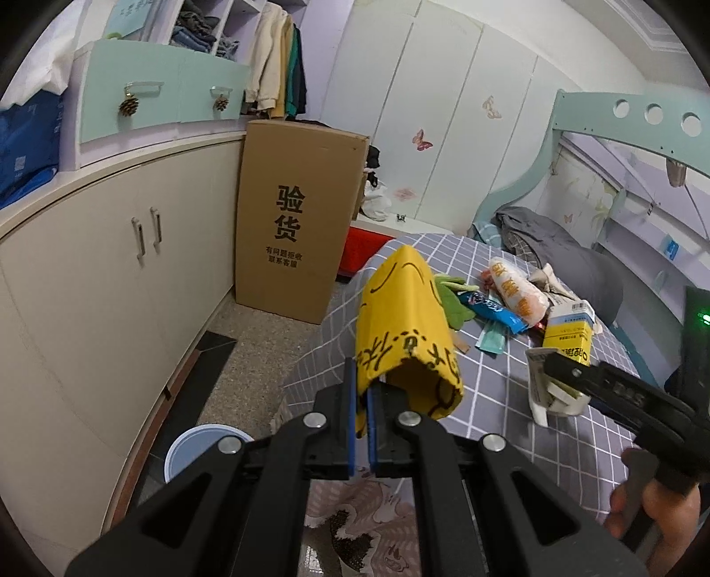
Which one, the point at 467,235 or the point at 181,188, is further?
the point at 467,235

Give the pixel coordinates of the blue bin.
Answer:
[202,448]

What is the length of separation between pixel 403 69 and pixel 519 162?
2.986 ft

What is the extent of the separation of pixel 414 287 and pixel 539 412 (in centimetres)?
17.1

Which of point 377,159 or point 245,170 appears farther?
point 377,159

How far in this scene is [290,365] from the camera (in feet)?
3.40

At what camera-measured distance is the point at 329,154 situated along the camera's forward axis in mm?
831

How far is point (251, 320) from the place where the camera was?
116.6cm

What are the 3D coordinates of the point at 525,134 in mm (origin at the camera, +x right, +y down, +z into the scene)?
(1053, -1019, 1245)

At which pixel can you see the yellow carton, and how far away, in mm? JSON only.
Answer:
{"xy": [406, 337], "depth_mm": 98}

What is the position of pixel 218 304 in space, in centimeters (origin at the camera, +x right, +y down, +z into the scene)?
(-62.5, 3.2, 112.4)

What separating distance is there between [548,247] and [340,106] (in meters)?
1.35

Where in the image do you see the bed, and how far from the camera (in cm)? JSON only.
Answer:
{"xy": [510, 400], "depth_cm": 20.6}

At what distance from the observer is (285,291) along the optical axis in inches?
45.89

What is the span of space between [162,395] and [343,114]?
5.276ft

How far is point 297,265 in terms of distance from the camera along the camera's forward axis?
3.592 ft

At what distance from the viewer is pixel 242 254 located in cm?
107.5

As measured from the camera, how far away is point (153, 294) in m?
0.59

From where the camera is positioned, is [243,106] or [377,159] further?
[377,159]

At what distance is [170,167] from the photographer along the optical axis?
506 millimetres
